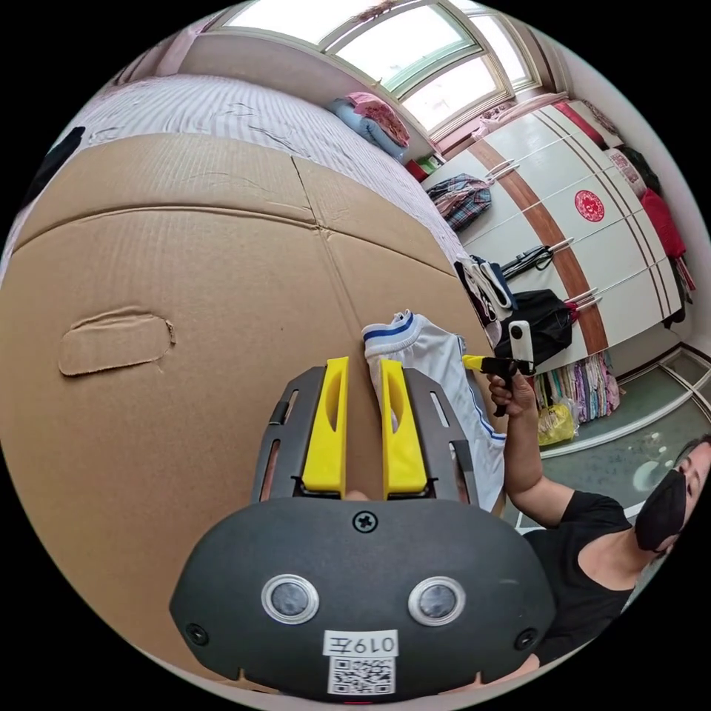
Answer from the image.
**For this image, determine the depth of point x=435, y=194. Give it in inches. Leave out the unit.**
93.0

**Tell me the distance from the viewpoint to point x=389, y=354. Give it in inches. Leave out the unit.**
13.4

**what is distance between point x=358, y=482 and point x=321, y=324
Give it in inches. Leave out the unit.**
9.3

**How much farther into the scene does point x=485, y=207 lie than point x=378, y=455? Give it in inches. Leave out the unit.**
71.5

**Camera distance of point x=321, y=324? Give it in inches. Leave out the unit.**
12.3

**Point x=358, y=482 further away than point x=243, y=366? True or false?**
True.

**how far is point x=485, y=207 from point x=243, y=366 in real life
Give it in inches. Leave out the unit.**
134.5

